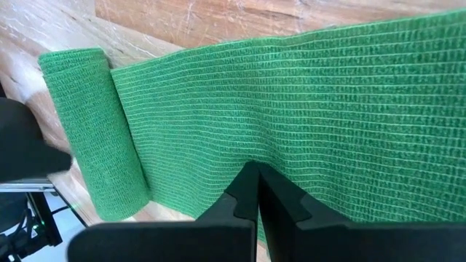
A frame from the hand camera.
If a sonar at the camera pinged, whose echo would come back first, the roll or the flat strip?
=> The flat strip
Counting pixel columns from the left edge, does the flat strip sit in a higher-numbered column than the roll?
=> Yes
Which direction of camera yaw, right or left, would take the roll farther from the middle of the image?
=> Right
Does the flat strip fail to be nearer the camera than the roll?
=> No
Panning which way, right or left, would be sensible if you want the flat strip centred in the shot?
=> Right
